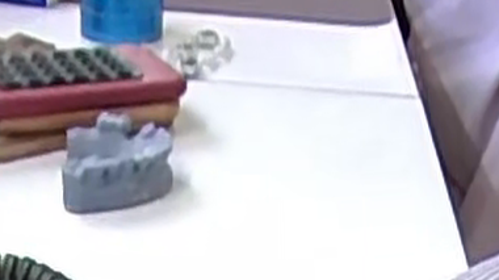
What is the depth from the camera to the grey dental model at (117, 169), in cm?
52.3
